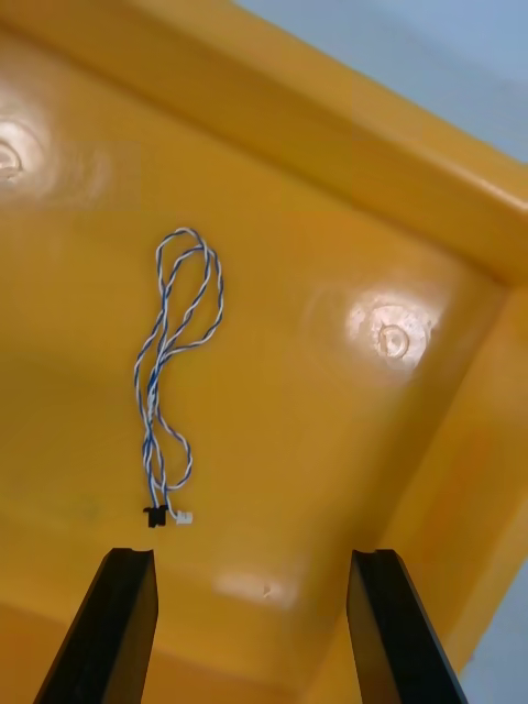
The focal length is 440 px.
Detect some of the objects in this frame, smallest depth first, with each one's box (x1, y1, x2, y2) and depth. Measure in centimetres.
1. blue white twisted cable: [133, 228, 223, 522]; 21.5 cm
2. yellow plastic bin: [0, 0, 528, 704]; 22.7 cm

